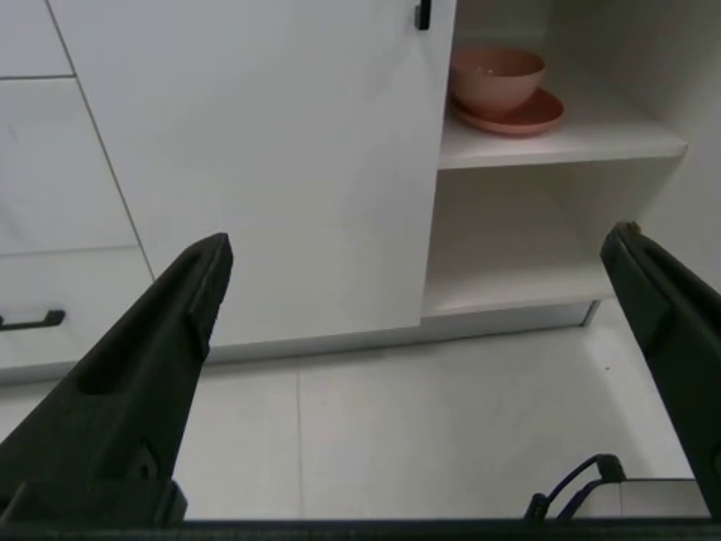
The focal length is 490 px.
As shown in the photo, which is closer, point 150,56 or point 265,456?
point 150,56

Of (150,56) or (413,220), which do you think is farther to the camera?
(413,220)

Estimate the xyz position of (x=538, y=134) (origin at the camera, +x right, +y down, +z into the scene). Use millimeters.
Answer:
(254, -194, 694)

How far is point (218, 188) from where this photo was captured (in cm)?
60.4

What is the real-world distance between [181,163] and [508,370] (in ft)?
2.061

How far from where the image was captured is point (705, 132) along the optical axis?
64.5 cm

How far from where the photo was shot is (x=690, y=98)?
2.173 feet

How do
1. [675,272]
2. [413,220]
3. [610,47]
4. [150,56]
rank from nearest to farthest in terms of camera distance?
[675,272] → [150,56] → [413,220] → [610,47]

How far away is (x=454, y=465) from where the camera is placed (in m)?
0.742

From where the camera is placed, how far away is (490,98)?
0.680 metres

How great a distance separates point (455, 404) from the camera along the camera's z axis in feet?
2.688

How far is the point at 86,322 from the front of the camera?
2.381 ft

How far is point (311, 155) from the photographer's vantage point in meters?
0.590

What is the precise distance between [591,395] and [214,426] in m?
0.634

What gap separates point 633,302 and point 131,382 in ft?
0.349

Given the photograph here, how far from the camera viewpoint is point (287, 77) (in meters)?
0.530

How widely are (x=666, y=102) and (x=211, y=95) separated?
63.6 cm

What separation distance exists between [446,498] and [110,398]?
71.9 centimetres

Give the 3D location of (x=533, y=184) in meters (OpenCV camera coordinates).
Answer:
(0.374, -0.185, 1.046)

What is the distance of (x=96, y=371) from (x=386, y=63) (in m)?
0.517

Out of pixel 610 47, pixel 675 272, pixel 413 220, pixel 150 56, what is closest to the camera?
pixel 675 272

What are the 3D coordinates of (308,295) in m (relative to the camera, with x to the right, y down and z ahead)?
(-0.075, 0.037, 0.729)

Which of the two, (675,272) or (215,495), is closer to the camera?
(675,272)
